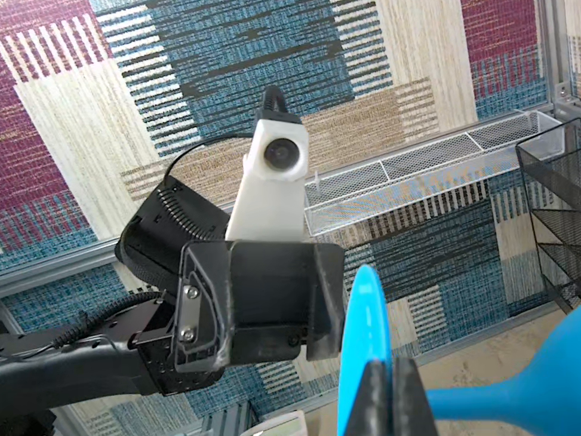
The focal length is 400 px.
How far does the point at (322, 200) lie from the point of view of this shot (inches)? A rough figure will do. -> 27 in
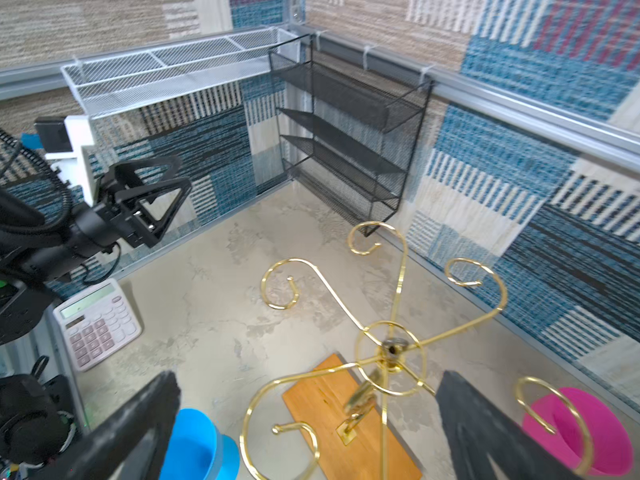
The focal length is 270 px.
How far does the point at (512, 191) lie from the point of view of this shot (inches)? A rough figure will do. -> 20 in
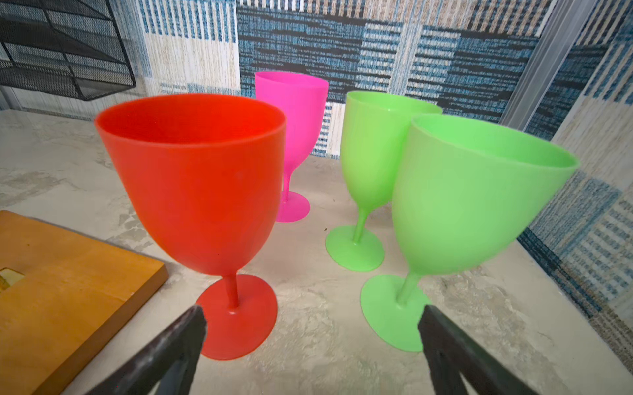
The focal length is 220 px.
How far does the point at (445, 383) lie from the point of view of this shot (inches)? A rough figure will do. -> 3 in
